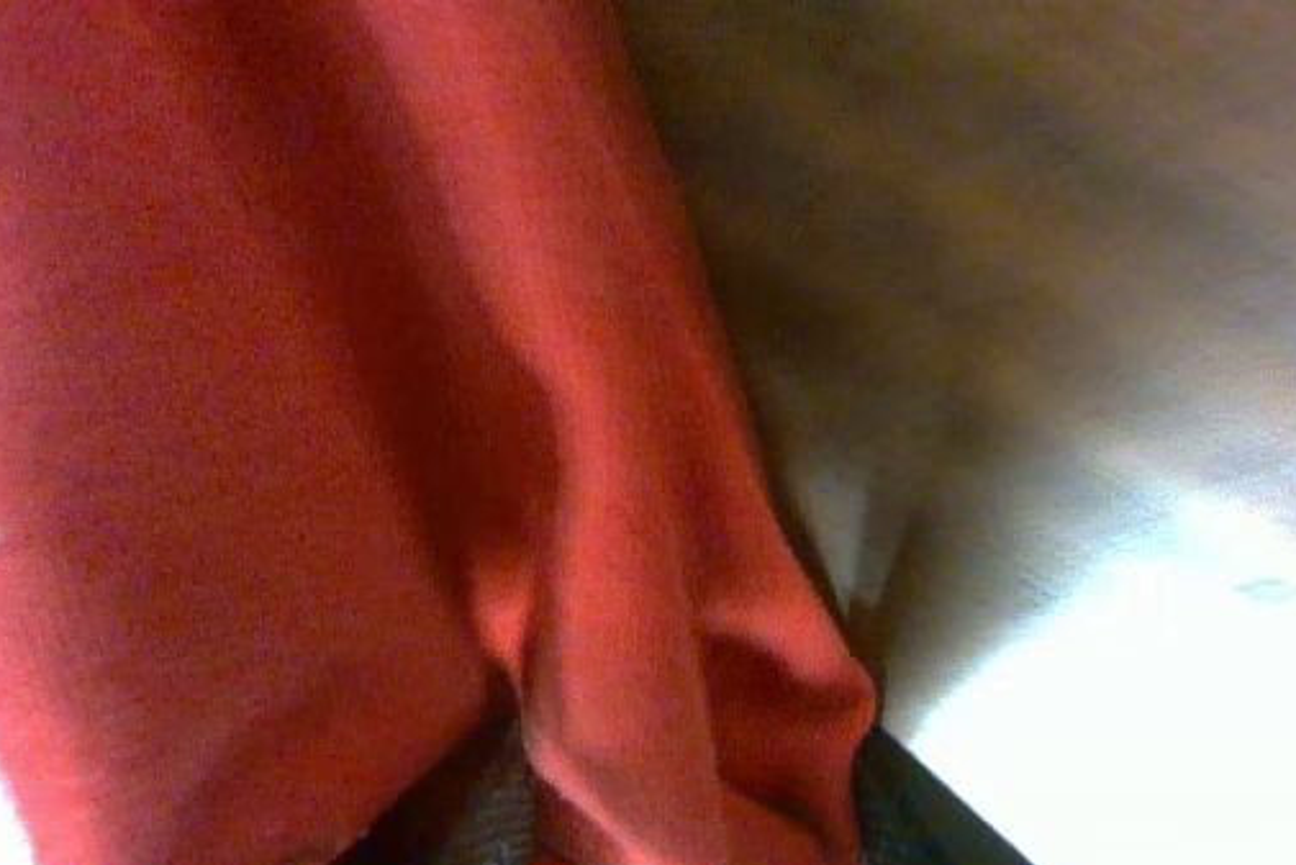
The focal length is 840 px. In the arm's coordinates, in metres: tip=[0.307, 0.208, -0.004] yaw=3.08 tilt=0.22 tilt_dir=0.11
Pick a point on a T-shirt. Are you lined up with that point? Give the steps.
T-shirt: pixel (316, 504)
Where the gripper would land: (676, 764)
Gap right in the image ≈ -0.037 m
Gap up in the image ≈ 0.031 m
Image right, in the arm's axes = (cos(yaw), sin(yaw)) = (cos(3.08), sin(3.08)) = (-0.998, 0.062)
Image up, in the arm's axes = (-sin(yaw), cos(yaw)) = (-0.062, -0.998)
Move = gap right × image right + gap up × image up = -0.037 × (-0.998, 0.062) + 0.031 × (-0.062, -0.998) = (0.035, -0.033) m
New position = tip + move = (0.307, 0.208) + (0.035, -0.033) = (0.342, 0.175) m
Distance to move = √(0.035² + (-0.033)²) = 0.048 m
Lined up (within 0.02 m)? 0.048 ≥ 0.02, so no
